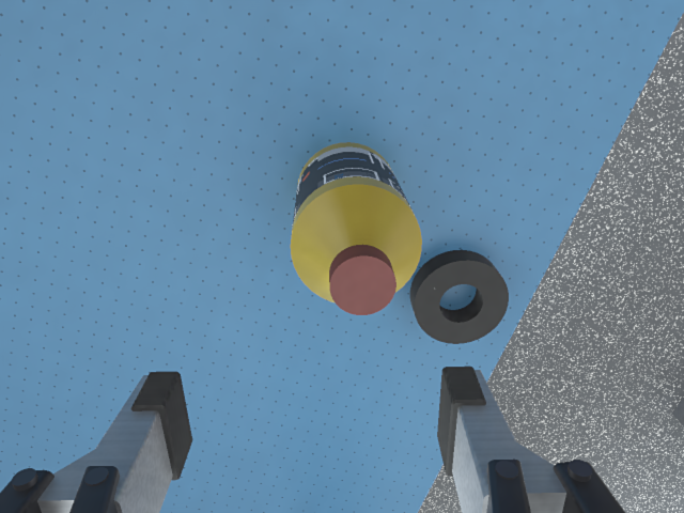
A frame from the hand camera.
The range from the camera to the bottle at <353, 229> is 9.8 inches.
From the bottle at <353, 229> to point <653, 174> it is 43.8 inches.
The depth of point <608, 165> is 43.9 inches.
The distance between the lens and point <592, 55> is 13.2 inches.
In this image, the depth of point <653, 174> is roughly 44.4 inches.
